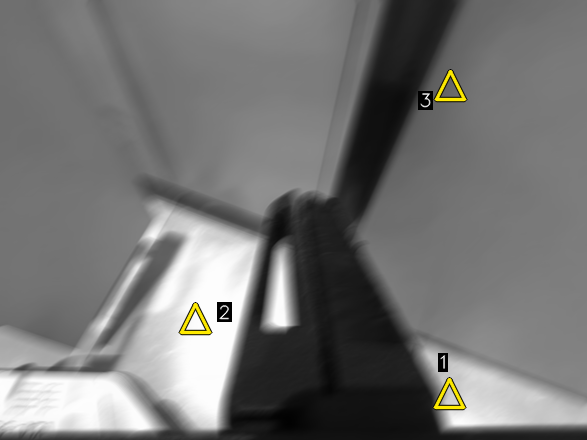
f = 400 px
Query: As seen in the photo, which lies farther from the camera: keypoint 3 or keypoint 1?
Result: keypoint 1
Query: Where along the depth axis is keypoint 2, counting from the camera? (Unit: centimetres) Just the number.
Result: 79.3
